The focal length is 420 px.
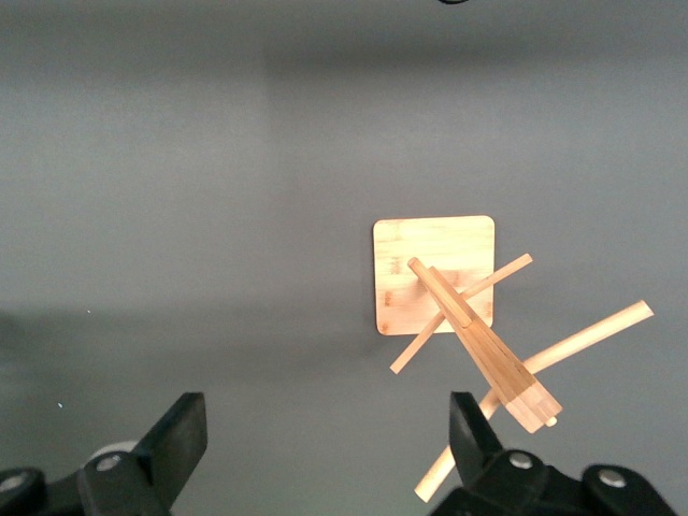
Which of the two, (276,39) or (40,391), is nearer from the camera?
(276,39)

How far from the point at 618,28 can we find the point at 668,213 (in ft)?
0.830

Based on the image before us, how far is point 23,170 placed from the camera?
1.820ft

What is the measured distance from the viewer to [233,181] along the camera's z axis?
1.830 ft

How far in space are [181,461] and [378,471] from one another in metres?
0.578

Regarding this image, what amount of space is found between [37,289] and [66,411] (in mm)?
188

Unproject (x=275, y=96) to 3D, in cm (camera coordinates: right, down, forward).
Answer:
(-9.3, -21.2, 53.8)

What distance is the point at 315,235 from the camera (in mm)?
571

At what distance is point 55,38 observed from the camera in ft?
1.726

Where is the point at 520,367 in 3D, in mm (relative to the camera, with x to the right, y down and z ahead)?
(110, 68, 262)

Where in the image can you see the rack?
(435, 274)

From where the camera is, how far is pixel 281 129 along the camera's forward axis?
546mm

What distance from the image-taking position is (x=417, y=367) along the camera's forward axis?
0.606 metres

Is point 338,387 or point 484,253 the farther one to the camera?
point 338,387

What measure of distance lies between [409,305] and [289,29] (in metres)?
0.394

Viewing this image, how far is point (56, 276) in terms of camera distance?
58.1 centimetres

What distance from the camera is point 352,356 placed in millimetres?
602
